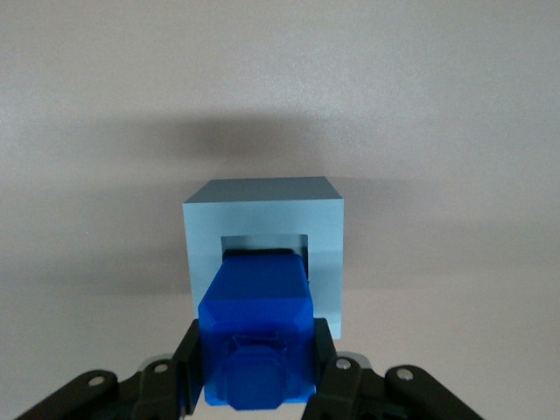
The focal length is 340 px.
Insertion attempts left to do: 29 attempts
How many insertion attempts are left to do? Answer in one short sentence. There are 29 attempts left to do.
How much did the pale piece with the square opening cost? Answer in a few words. Can't tell from the photo.
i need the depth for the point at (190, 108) 25.1 centimetres.
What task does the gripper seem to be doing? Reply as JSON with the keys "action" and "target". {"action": "fitting the held piece into an opening", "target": "pale blue block with a square opening"}
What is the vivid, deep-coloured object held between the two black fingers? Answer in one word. Block
